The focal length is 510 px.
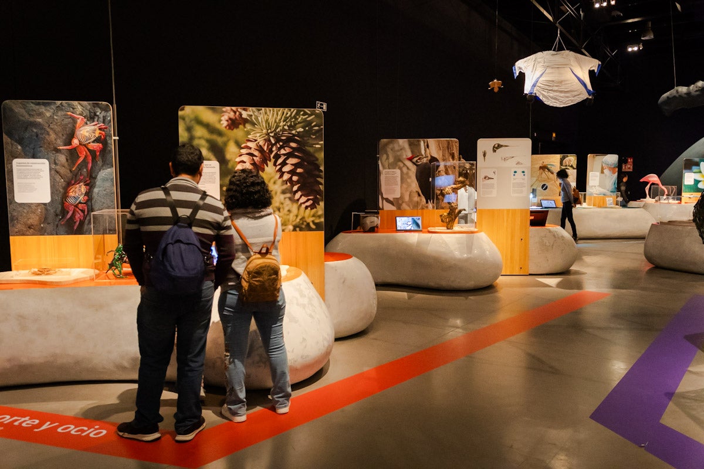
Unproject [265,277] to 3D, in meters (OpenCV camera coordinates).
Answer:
(-0.48, 0.24, 2.79)

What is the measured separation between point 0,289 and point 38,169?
939 millimetres

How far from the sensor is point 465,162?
715 centimetres

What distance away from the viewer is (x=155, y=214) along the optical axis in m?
2.51

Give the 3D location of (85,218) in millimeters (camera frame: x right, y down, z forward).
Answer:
(-2042, -119, 3893)

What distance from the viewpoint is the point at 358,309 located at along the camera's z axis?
4.68 meters

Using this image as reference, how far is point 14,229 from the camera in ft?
12.4

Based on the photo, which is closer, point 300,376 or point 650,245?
point 300,376

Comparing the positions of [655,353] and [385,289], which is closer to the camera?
[655,353]

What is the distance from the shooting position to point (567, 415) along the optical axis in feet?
9.98

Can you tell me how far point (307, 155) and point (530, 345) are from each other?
251 centimetres

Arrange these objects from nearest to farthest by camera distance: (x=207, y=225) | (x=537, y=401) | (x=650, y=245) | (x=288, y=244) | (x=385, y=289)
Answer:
(x=207, y=225) → (x=537, y=401) → (x=288, y=244) → (x=385, y=289) → (x=650, y=245)

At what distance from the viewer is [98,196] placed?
3885mm

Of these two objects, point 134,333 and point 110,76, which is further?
point 110,76

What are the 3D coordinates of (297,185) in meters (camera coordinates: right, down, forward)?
(-0.43, -0.39, 4.03)

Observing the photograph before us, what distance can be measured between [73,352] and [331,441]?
6.25 ft

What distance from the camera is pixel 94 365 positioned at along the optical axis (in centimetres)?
342

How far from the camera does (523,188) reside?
7461 mm

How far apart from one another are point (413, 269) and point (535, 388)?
134 inches

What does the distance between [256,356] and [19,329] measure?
1582mm

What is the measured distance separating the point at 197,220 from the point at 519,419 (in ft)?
7.08

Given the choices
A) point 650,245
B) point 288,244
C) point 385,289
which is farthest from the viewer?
point 650,245

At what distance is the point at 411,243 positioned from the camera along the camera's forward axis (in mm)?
6785
